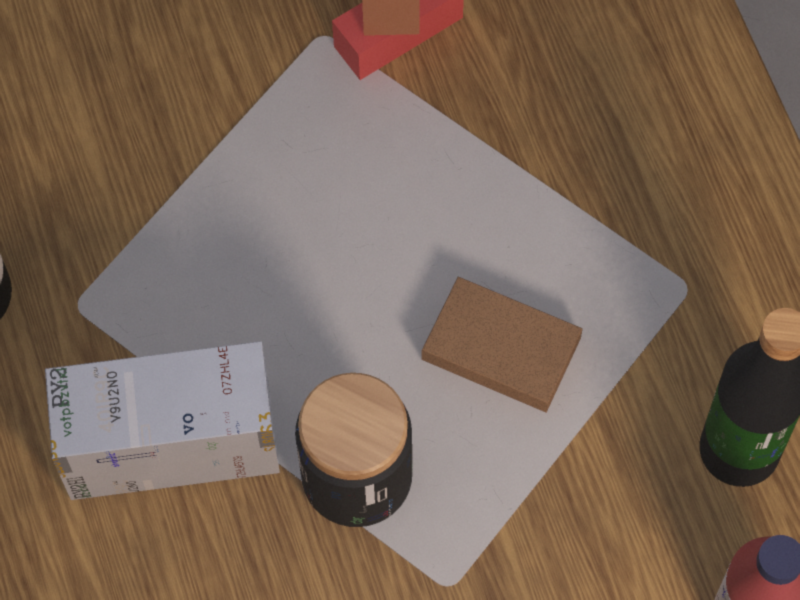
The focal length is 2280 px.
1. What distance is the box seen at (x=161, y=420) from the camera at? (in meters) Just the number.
1.59
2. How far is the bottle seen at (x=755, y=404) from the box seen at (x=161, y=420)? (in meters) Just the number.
0.41
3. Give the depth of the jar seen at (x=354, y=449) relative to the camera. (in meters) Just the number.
1.55
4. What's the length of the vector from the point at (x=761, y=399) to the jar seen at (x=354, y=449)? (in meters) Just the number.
0.28
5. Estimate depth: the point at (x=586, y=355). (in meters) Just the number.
1.71
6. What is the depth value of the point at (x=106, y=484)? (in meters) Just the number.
1.64
